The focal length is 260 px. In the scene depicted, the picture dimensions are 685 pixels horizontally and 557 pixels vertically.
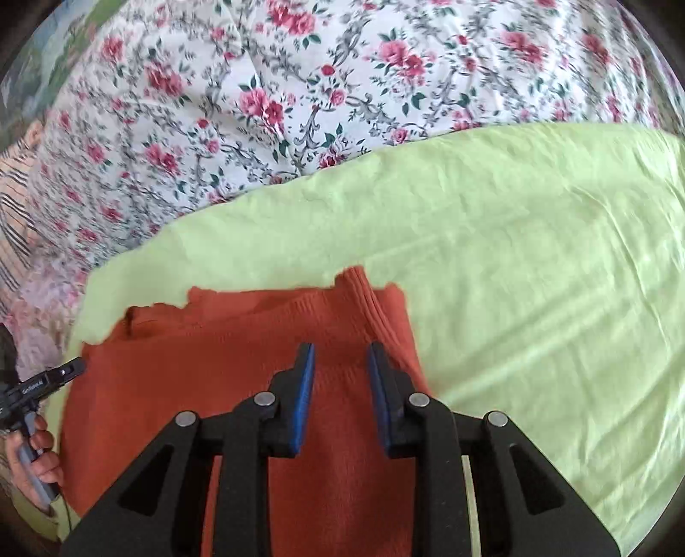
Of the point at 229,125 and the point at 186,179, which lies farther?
the point at 186,179

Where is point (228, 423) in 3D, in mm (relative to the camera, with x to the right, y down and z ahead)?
(-33, 40, 67)

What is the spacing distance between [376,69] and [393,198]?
5.10 inches

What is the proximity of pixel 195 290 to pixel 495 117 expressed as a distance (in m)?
0.329

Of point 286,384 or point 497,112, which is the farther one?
point 497,112

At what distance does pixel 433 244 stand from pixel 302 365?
0.414 ft

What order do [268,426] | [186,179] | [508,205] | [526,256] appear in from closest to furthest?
1. [268,426]
2. [526,256]
3. [508,205]
4. [186,179]

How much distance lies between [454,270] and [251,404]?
0.141 metres

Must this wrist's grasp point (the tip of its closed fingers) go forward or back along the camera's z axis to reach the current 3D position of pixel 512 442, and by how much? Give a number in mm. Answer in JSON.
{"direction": "back", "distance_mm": 73}

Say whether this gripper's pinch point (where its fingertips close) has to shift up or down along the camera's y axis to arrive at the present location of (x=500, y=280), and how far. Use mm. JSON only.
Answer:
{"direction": "up", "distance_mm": 42}

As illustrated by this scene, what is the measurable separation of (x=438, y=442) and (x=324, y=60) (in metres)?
0.279

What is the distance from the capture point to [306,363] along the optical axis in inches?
3.93

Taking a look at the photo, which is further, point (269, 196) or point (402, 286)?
point (269, 196)

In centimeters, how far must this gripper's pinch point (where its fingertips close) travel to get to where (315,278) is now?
8.8

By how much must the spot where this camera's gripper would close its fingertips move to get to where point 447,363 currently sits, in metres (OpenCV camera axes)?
(0.059, 0.006, 0.008)

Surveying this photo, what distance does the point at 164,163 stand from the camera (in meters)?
0.241

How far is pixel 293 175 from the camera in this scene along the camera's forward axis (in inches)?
10.24

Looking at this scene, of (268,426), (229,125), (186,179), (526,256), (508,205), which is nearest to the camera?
(268,426)

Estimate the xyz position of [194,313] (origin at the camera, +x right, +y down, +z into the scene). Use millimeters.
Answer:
(-128, 21, 207)

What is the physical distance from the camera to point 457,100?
18.9cm

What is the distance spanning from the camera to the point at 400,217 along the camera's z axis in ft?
0.651

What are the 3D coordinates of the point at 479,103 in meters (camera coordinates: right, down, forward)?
(0.132, -0.178, 0.184)

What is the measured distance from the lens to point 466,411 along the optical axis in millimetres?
120

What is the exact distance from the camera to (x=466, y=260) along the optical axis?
0.161 meters

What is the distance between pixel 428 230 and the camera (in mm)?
184

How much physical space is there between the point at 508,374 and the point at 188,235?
0.336 meters

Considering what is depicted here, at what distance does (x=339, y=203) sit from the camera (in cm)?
22.4
